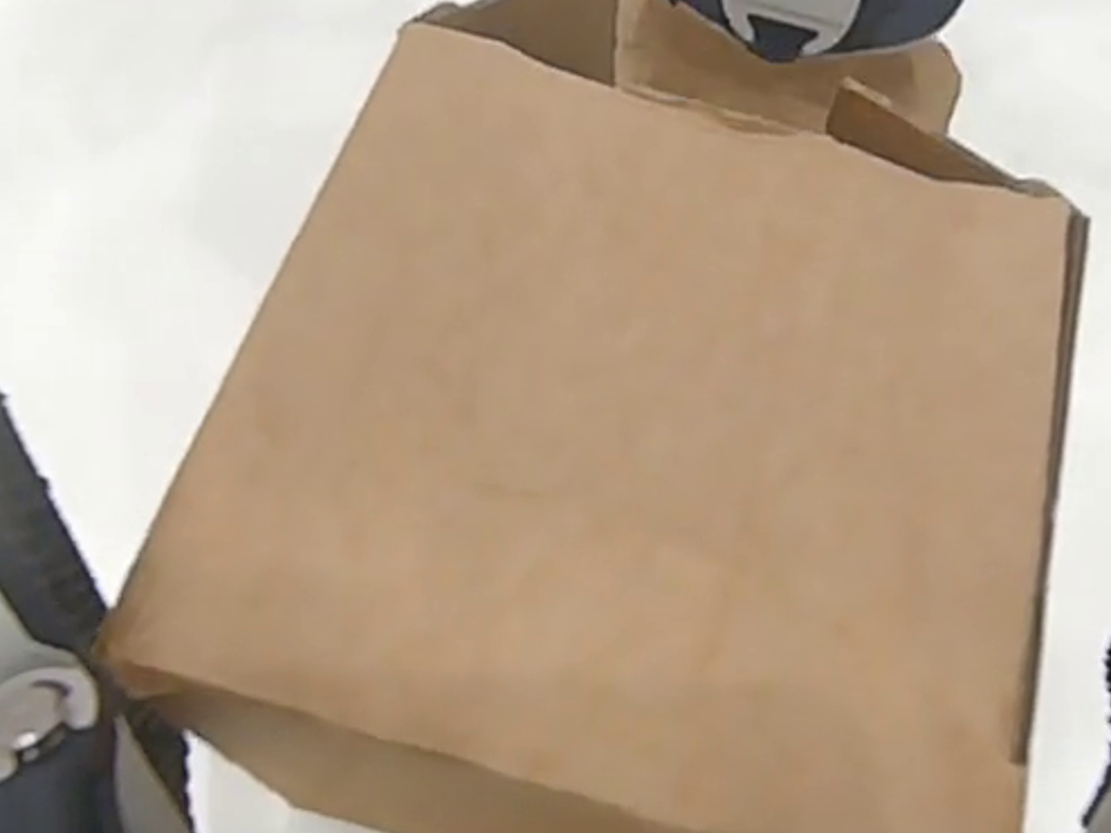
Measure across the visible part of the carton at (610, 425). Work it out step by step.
True size ≈ 8.2 cm
Endpoints: (255, 319), (1049, 556)
Size in pixels = √((1049 − 255)² + (556 − 319)²) = 829 px
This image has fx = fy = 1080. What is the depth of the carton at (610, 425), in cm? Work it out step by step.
Depth = focal length × true size ÷ size in pixels = 1080 × 8.2 ÷ 829 = 10.7 cm
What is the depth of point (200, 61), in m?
0.22
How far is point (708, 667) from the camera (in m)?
0.10
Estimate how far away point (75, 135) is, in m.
0.21
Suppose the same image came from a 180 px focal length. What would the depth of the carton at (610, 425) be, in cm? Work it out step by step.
Depth = focal length × true size ÷ size in pixels = 180 × 8.2 ÷ 829 = 1.8 cm
